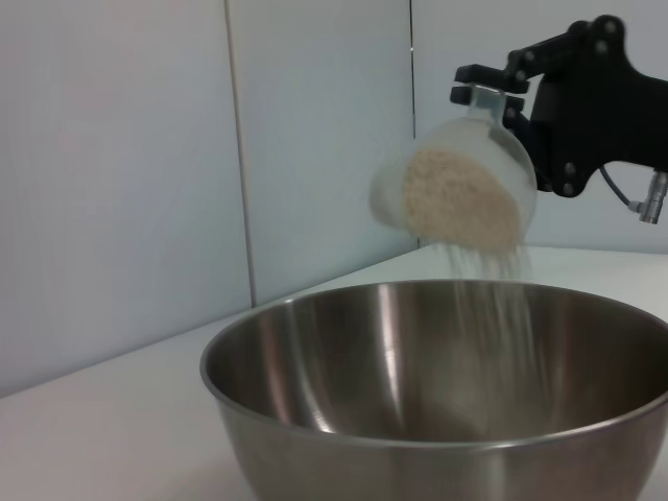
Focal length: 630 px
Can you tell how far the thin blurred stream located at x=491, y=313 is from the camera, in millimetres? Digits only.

392

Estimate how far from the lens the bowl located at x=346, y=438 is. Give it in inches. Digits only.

8.4

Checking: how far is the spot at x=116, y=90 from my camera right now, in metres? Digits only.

0.555

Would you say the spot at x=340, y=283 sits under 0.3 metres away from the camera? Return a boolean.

False

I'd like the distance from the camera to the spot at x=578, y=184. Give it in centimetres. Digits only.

35.7

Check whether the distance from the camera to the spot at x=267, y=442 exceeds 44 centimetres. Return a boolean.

False

